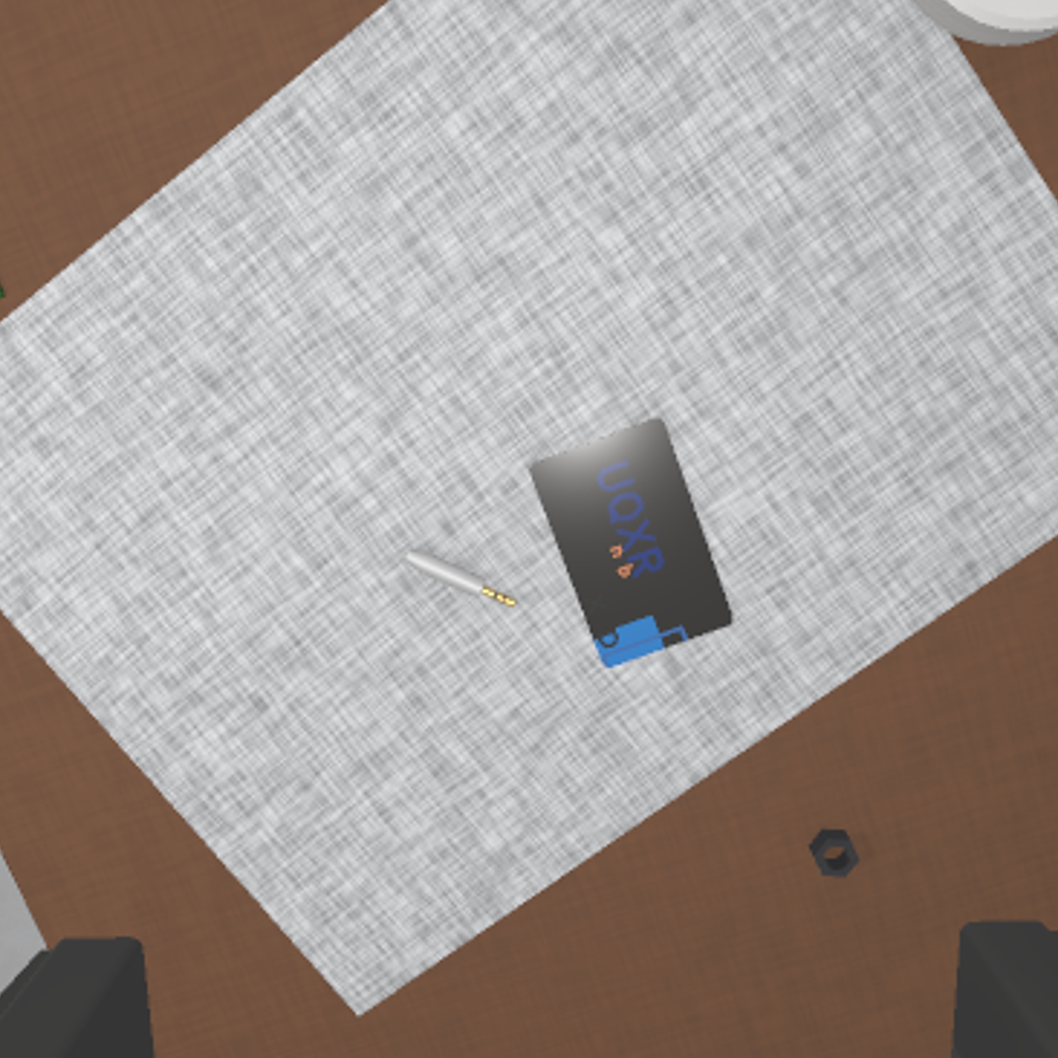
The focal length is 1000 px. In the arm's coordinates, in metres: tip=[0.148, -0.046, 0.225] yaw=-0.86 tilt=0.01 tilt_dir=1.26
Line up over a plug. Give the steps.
Plug: at (455, 576)
Where the gripper would land: (550, 523)
Offset right in the image ≈ -0.036 m
Offset up in the image ≈ -0.019 m
Image right, in the arm's axes = (cos(yaw), sin(yaw)) = (cos(-0.86), sin(-0.86)) = (0.652, -0.758)
Image up, in the arm's axes = (-sin(yaw), cos(yaw)) = (0.758, 0.652)
Move = offset right * image right + offset up * image up = -0.036 * (0.652, -0.758) + (-0.019) * (0.758, 0.652) = (-0.038, 0.015) m
Goal = tip + move = (0.148, -0.046) + (-0.038, 0.015) = (0.110, -0.031) m
Length of the move = sqrt((-0.038)^2 + 0.015^2) = 0.041 m
Lined up before the move (within 0.02 m)? 0.041 >= 0.02, so no
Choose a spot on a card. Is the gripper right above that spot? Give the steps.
Card: at (631, 542)
Where the gripper would land: (550, 523)
Offset right in the image ≈ 0.030 m
Offset up in the image ≈ -0.008 m
Image right, in the arm's axes = (cos(yaw), sin(yaw)) = (cos(-0.86), sin(-0.86)) = (0.652, -0.758)
Image up, in the arm's axes = (-sin(yaw), cos(yaw)) = (0.758, 0.652)
Move = offset right * image right + offset up * image up = 0.030 * (0.652, -0.758) + (-0.008) * (0.758, 0.652) = (0.013, -0.028) m
Goal = tip + move = (0.148, -0.046) + (0.013, -0.028) = (0.161, -0.074) m
Length of the move = sqrt(0.013^2 + (-0.028)^2) = 0.031 m
Lined up (within 0.02 m)? 0.031 >= 0.02, so no
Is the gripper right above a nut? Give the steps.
Nut: at (842, 859)
Where the gripper would land: (550, 523)
Offset right in the image ≈ 0.115 m
Offset up in the image ≈ -0.139 m
Image right, in the arm's axes = (cos(yaw), sin(yaw)) = (cos(-0.86), sin(-0.86)) = (0.652, -0.758)
Image up, in the arm's axes = (-sin(yaw), cos(yaw)) = (0.758, 0.652)
Move = offset right * image right + offset up * image up = 0.115 * (0.652, -0.758) + (-0.139) * (0.758, 0.652) = (-0.030, -0.178) m
Goal = tip + move = (0.148, -0.046) + (-0.030, -0.178) = (0.118, -0.224) m
Length of the move = sqrt((-0.030)^2 + (-0.178)^2) = 0.181 m
Lined up (within 0.02 m)? 0.181 >= 0.02, so no
